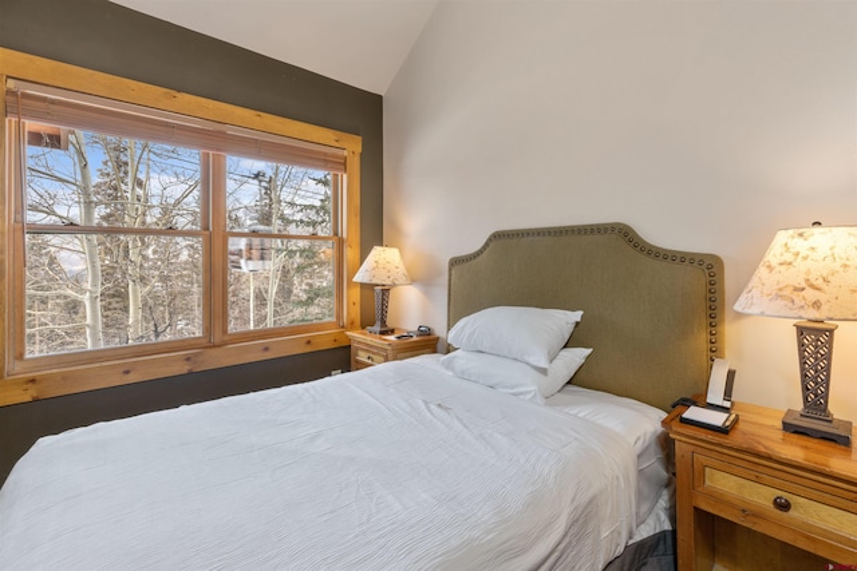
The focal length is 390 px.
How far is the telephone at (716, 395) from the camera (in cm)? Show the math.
Edges: (726, 359), (688, 424)
Actual size across the line of sight ≈ 27.0 cm
Size in pixels = √((726 - 688)² + (424 - 359)²) = 75 px
Depth = focal length · actual size / size in pixels = 390 · 27.0 / 75 = 140.4 cm
